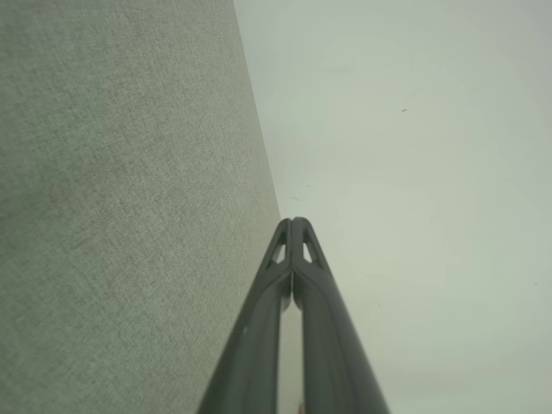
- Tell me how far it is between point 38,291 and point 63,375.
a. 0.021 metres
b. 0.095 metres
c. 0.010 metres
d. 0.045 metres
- d
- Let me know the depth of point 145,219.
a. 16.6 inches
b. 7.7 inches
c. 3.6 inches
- b
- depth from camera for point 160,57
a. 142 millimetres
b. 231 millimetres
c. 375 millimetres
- b
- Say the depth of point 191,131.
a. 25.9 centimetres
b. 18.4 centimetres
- a
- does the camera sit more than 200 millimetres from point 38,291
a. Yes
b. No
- b
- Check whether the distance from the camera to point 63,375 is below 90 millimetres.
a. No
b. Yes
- a
